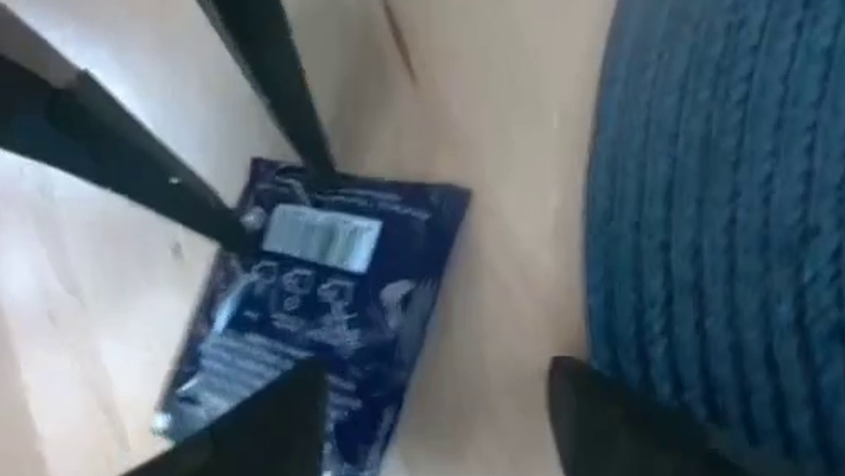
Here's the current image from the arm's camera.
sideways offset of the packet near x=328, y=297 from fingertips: 3 cm left
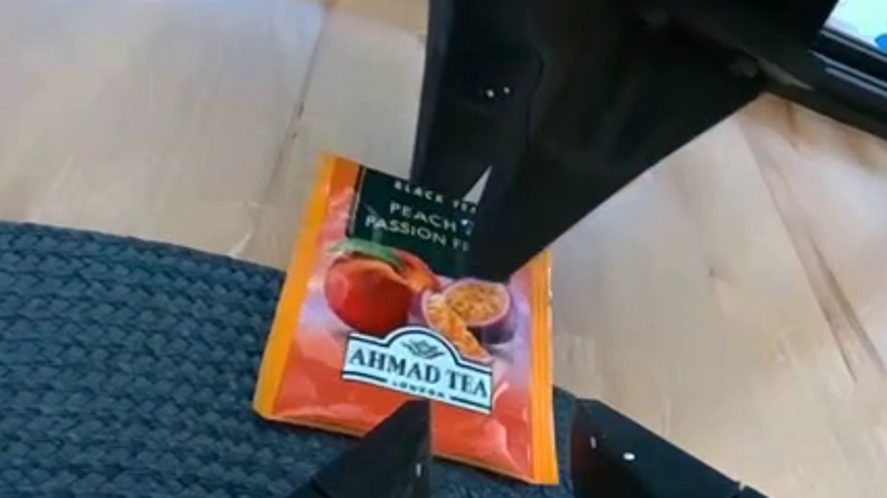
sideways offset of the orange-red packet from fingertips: 2 cm left
